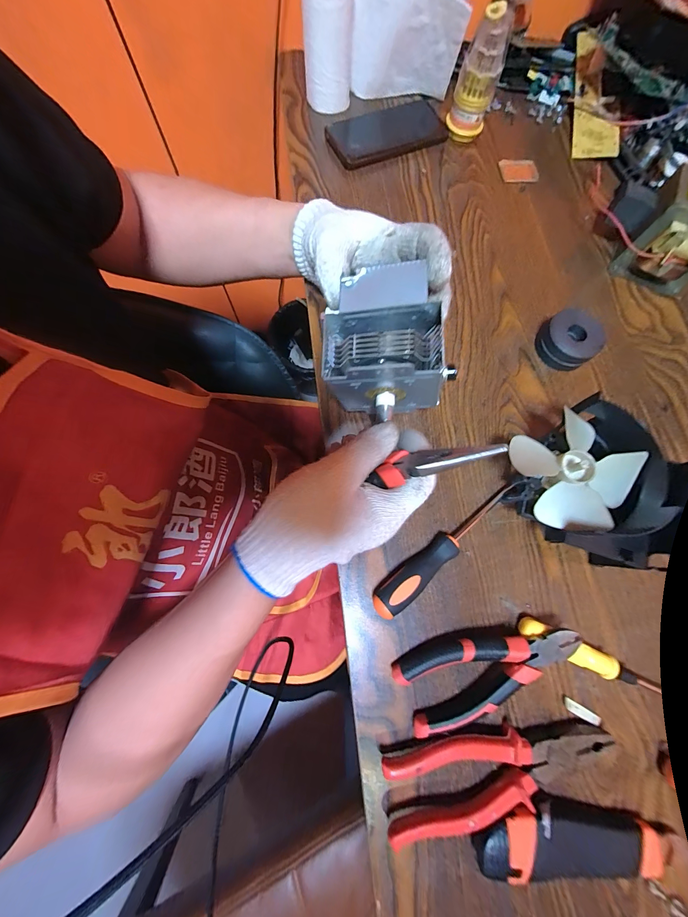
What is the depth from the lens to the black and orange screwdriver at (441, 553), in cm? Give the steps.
Edges: (514, 483), (380, 617)
Actual span parallel to the image plane ~ 17.7 cm
Span in the image = sqrt((514 - 380)**2 + (617 - 483)**2) = 190 px
Focal length ~ 310 px
Distance = focal length * actual span / span in the image = 310 * 17.7 / 190 = 28.9 cm
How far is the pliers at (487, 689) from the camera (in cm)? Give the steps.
Edges: (414, 712), (578, 649)
Actual span parallel to the image plane ~ 15.1 cm
Span in the image = sqrt((578 - 414)**2 + (712 - 649)**2) = 176 px
Distance = focal length * actual span / span in the image = 310 * 15.1 / 176 = 26.6 cm
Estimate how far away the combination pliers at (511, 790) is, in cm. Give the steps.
Edges: (387, 780), (611, 735)
Actual span parallel to the image plane ~ 18.2 cm
Span in the image = sqrt((611 - 387)**2 + (780 - 735)**2) = 228 px
Distance = focal length * actual span / span in the image = 310 * 18.2 / 228 = 24.7 cm
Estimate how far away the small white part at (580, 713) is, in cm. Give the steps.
Edges: (563, 702), (601, 724)
Actual span parallel to the image plane ~ 4.0 cm
Span in the image = sqrt((601 - 563)**2 + (724 - 702)**2) = 44 px
Distance = focal length * actual span / span in the image = 310 * 4.0 / 44 = 28.2 cm
